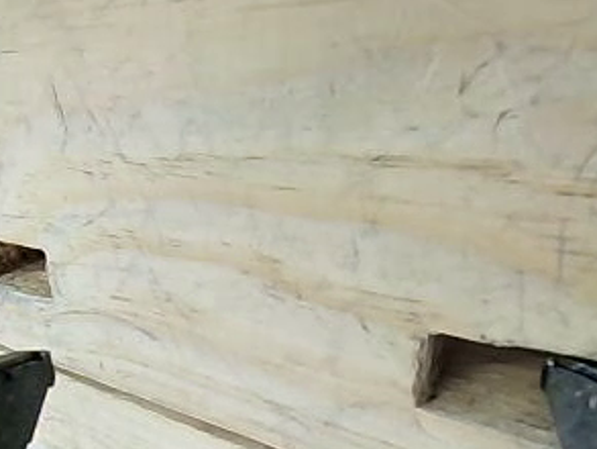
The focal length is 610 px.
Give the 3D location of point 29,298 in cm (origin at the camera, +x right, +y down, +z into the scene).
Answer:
(-6.8, 1.9, 15.7)

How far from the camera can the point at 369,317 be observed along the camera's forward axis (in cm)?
10.1

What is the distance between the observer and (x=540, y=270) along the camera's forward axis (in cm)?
8.5

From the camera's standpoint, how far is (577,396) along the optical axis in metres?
0.080

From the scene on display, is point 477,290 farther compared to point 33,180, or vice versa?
point 33,180

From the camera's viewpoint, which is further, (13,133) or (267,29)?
(13,133)

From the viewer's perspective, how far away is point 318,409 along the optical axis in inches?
4.36

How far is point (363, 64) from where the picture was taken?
0.096 meters

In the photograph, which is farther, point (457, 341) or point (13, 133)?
point (13, 133)

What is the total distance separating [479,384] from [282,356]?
36 millimetres

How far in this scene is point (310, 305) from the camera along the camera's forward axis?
0.107 metres

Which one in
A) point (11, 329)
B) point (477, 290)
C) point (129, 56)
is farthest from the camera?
point (11, 329)

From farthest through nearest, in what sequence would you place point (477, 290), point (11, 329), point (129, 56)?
point (11, 329) → point (129, 56) → point (477, 290)

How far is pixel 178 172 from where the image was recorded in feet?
0.395

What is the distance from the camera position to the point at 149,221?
127 mm

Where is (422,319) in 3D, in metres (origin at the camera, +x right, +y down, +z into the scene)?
(0.020, 0.015, 0.096)

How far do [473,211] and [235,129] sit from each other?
0.044 meters

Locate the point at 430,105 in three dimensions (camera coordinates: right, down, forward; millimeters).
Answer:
(19, -16, 91)

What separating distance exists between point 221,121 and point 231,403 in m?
0.055

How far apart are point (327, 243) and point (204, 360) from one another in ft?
0.134

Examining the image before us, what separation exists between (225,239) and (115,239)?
31mm

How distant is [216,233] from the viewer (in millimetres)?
117

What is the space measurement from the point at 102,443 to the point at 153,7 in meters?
0.103
